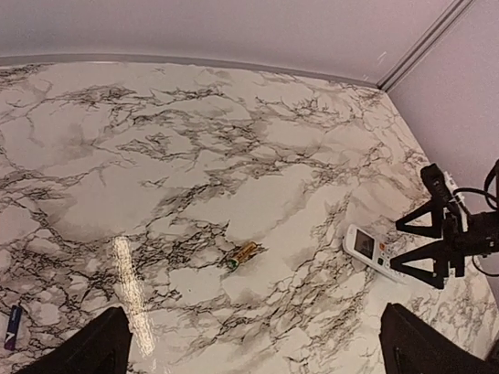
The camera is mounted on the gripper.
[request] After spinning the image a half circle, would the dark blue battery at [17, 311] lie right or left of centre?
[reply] right
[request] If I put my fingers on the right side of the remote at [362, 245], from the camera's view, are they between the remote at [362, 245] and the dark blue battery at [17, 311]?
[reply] no
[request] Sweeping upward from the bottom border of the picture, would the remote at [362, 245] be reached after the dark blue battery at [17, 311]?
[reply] yes
